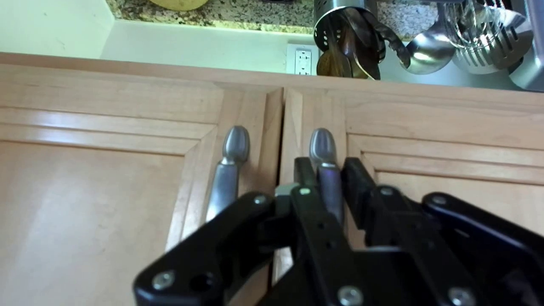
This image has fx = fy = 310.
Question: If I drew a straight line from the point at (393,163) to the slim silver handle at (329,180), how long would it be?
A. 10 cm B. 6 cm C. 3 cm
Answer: B

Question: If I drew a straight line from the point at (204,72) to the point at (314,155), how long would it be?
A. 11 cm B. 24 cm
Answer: A

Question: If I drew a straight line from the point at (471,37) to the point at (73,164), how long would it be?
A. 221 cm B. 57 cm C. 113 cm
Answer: B

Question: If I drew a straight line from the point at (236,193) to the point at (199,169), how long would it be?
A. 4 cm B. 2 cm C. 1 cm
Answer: A

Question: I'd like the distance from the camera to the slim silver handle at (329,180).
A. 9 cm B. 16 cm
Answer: B

